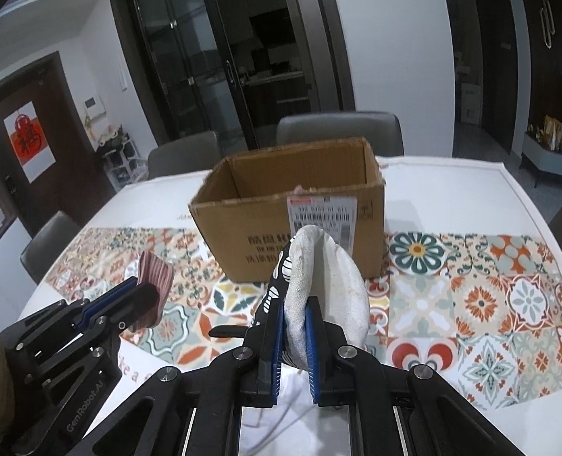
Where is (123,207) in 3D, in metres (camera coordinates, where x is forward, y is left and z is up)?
(0.777, 0.574, 0.079)

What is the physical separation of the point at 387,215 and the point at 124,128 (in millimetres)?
2257

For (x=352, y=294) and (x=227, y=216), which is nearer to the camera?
(x=352, y=294)

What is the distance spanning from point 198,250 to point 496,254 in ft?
1.755

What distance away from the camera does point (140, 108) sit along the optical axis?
5.232 ft

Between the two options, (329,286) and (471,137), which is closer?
(329,286)

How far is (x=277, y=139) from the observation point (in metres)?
0.710

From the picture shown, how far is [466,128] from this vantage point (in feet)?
7.626

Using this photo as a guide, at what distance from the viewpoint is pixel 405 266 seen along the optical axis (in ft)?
1.055

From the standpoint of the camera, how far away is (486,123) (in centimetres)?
215.6

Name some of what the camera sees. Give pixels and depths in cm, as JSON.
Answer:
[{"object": "padded black-and-white mitt", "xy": [329, 284], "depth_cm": 12.8}]

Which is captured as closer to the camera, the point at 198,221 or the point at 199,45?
the point at 198,221

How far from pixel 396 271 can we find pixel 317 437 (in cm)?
24.2

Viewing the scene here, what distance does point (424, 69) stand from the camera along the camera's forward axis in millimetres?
935

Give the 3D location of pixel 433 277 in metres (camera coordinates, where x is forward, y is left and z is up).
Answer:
(0.294, -0.211, -0.067)

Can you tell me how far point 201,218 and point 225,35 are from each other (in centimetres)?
153.5

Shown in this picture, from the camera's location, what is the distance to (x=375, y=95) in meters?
1.137

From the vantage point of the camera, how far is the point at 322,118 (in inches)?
25.25
